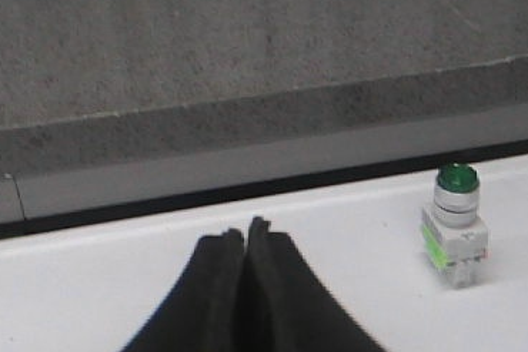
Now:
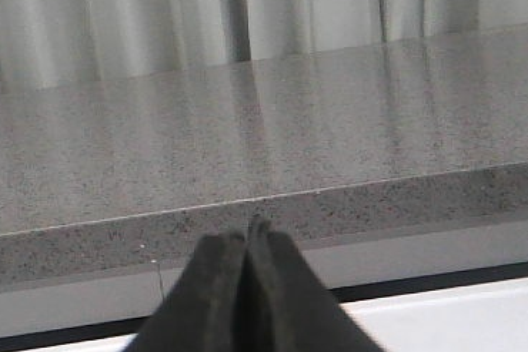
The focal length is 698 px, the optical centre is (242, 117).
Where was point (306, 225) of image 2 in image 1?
[172, 139]
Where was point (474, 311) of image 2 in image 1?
[331, 216]
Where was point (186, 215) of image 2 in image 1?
[42, 130]
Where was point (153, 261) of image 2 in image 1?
[7, 176]
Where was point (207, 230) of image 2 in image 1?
[67, 146]
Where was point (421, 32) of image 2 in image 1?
out of view
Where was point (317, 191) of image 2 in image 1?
[185, 105]
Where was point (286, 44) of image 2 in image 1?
out of view
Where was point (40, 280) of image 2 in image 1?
out of view
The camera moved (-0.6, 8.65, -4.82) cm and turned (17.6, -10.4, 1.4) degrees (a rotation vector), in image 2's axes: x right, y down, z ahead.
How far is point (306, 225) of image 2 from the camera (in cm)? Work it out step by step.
Match in image 1: (172, 139)
Lens distortion: small
Without the rotation = (172, 139) rotated by (-17.6, 10.4, -1.4) degrees = (303, 363)
Disparity in y = 363 - 225 = 138 px
Pixels from centre = 363 - 117 = 246 px
Depth = (focal length * move down - pixels from centre * move ahead) / disparity = (698 * 8.65 - 246 * (-4.82)) / 138 = (6037.7 - (-1185.72)) / 138 = 7223.42 / 138 = 52.3 cm
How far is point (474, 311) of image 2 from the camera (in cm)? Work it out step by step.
Match in image 1: (331, 216)
Lens distortion: small
Without the rotation = (331, 216) rotated by (-17.6, 10.4, -1.4) degrees = (487, 459)
Disparity in y = 459 - 311 = 148 px
Pixels from centre = 459 - 117 = 342 px
Depth = (focal length * move down - pixels from centre * move ahead) / disparity = (698 * 8.65 - 342 * (-4.82)) / 148 = (6037.7 - (-1648.44)) / 148 = 7686.14 / 148 = 51.9 cm
